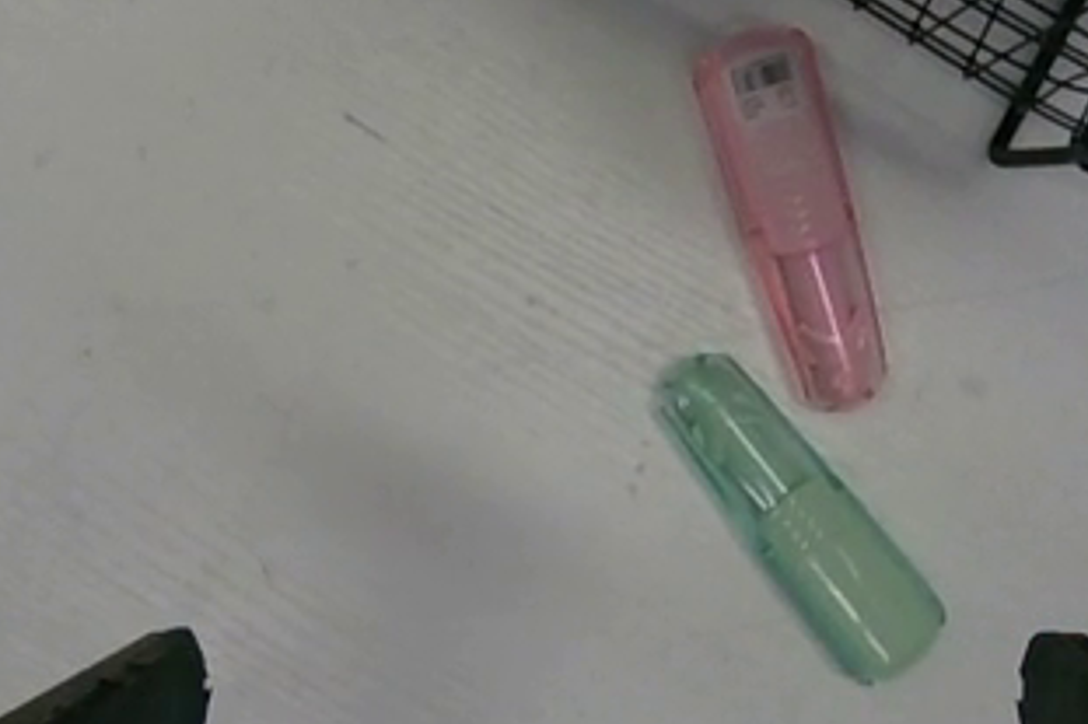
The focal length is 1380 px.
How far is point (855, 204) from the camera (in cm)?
31.3
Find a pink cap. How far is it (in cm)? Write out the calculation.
Pixel: (792, 222)
Edges: (743, 34), (853, 402)
Size in the image = sqrt((853 - 743)^2 + (402 - 34)^2) = 384 px
Real size ≈ 8.4 cm
Depth = focal length * real size / size in the image = 1380 * 8.4 / 384 = 30.2 cm
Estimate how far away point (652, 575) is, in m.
0.312
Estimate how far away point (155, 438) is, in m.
0.295
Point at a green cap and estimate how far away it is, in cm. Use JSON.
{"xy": [802, 522], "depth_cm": 30.6}
